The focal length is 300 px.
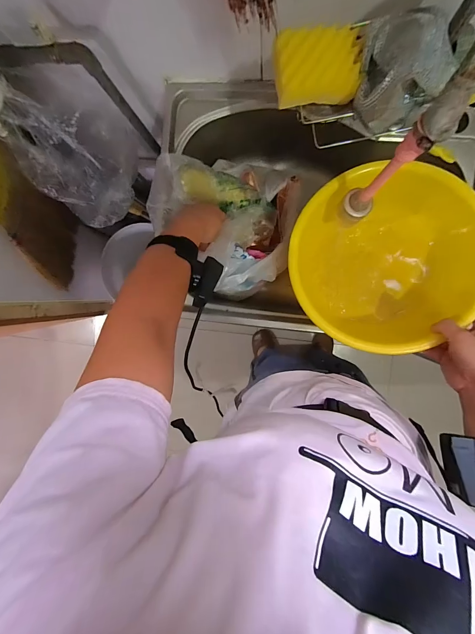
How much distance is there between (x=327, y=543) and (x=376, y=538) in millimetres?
40

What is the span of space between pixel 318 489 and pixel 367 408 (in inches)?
8.08

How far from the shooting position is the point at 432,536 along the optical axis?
20.6cm

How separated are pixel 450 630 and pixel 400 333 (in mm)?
410

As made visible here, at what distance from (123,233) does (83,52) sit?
60.8 centimetres

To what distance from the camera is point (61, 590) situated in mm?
139

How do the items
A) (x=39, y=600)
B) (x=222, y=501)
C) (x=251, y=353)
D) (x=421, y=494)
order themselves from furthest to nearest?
(x=251, y=353) → (x=421, y=494) → (x=222, y=501) → (x=39, y=600)

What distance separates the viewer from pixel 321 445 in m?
0.247

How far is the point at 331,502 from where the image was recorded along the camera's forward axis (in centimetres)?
21.2

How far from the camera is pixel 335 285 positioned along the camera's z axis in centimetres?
53.6

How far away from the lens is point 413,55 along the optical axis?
30.0cm

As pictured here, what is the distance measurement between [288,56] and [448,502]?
0.463 metres

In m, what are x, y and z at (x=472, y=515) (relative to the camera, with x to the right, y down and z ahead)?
(0.184, 0.155, 0.232)

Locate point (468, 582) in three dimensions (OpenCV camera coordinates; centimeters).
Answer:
(14.4, 16.5, 18.5)

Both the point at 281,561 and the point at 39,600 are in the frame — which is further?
the point at 281,561

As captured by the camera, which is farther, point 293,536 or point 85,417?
point 85,417

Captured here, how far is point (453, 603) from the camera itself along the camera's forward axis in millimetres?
176

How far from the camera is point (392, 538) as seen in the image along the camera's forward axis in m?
0.206

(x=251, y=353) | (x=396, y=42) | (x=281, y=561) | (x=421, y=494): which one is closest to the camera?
(x=281, y=561)

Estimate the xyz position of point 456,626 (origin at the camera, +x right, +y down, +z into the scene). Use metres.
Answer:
(0.125, 0.176, 0.169)

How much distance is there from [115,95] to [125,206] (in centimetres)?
19.4

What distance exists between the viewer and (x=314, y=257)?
526 mm

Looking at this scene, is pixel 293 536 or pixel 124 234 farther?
pixel 124 234
